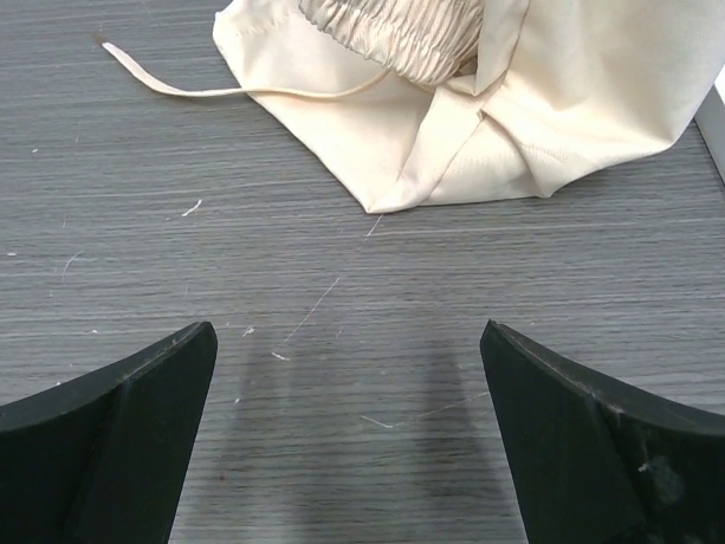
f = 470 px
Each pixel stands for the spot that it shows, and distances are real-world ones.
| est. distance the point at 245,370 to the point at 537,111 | 162 mm |
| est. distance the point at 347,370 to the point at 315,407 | 19 mm |
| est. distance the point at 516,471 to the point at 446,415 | 59 mm |
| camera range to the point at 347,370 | 188 mm |
